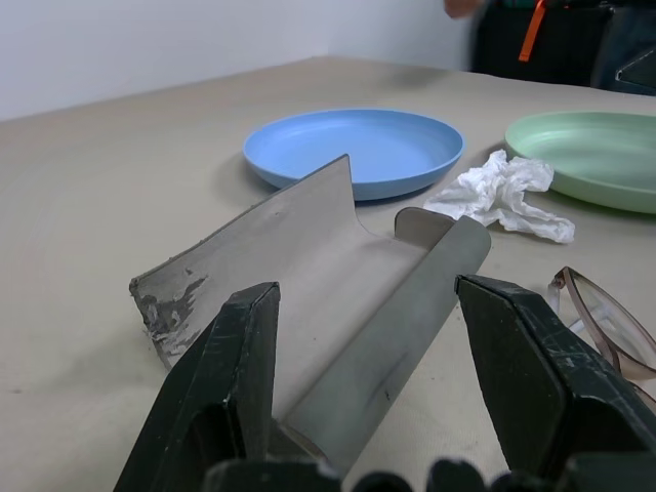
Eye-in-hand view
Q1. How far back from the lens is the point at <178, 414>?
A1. Somewhere near 6.0 cm.

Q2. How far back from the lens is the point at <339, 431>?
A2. Somewhere near 12.4 cm.

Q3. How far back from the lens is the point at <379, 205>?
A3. Somewhere near 27.5 cm.

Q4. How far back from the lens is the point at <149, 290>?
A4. Somewhere near 13.9 cm.

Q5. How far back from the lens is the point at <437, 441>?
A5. Somewhere near 14.5 cm.

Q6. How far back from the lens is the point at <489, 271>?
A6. Somewhere near 22.0 cm.

